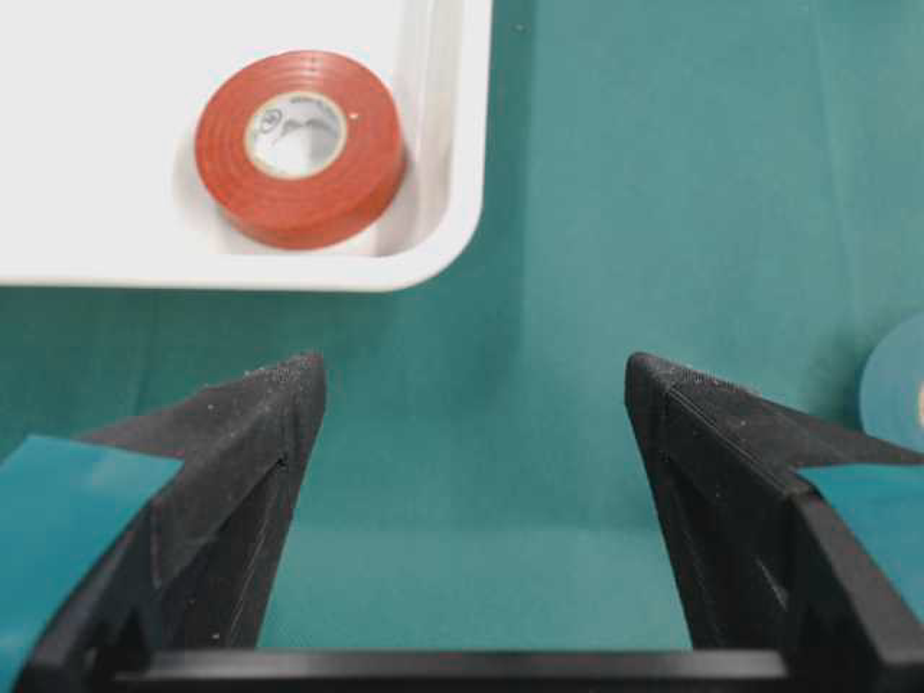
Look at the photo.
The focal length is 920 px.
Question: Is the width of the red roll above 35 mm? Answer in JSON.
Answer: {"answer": true}

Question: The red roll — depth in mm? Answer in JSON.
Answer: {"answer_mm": 339}

